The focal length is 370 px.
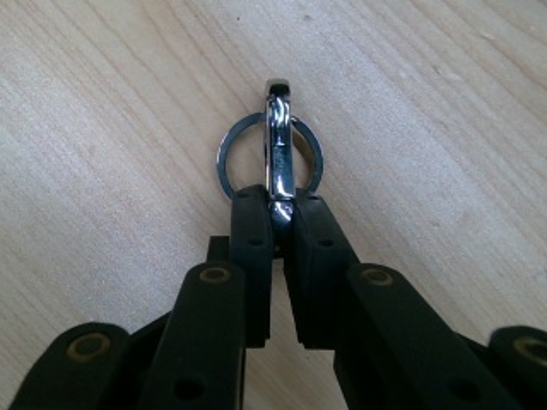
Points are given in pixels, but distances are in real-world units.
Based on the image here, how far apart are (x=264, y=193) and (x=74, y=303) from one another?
0.215 feet

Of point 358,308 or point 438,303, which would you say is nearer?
point 358,308

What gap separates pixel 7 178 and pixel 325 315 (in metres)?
0.096

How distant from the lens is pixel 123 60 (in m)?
0.102

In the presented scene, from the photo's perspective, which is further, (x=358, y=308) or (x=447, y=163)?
(x=447, y=163)

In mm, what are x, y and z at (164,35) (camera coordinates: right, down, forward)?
(-31, -48, 103)

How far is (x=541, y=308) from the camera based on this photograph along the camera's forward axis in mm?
122

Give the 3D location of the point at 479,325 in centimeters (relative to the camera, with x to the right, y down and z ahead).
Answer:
(6.3, 3.7, 12.0)

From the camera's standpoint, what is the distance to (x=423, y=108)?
11.3 cm

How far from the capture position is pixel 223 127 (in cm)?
10.7

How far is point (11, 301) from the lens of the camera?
0.104m

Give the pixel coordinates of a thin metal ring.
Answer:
(223, 156)

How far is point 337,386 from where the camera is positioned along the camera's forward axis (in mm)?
117

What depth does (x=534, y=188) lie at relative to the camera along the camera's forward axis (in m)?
0.118

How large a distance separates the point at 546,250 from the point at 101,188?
0.444 feet

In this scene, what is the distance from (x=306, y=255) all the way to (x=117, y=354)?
0.126 ft

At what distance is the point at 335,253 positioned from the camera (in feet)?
0.238
